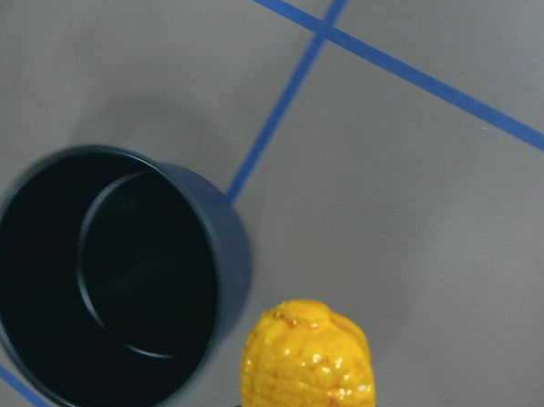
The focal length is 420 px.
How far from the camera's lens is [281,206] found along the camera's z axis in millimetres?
324

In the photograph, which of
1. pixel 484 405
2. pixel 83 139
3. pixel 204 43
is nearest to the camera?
pixel 484 405

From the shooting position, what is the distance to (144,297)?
1.105ft

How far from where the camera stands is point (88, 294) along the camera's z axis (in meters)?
0.342

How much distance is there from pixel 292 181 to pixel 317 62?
9.1 cm

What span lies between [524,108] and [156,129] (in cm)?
27.3

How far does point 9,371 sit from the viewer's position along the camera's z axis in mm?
387

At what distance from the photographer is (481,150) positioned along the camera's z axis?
0.291 metres

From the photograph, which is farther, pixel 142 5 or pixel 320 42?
pixel 142 5

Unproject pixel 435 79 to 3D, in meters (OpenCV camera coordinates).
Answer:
(0.115, -0.087, 0.296)

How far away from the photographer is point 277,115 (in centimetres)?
32.3

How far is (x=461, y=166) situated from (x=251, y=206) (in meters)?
0.156

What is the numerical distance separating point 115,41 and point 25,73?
0.093 metres

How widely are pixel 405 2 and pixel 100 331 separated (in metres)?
0.340

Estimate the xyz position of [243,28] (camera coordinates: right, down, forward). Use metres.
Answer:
(-0.022, -0.137, 0.327)

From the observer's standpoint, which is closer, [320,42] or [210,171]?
[320,42]

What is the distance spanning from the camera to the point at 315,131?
31.7 centimetres

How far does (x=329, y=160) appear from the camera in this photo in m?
0.315

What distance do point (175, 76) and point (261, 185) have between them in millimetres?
114

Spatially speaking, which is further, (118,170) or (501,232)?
(118,170)

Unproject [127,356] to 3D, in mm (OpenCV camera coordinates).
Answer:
(-112, 119, 326)

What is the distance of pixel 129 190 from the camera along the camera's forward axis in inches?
13.08

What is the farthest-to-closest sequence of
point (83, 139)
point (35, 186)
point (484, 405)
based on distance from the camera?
1. point (83, 139)
2. point (484, 405)
3. point (35, 186)
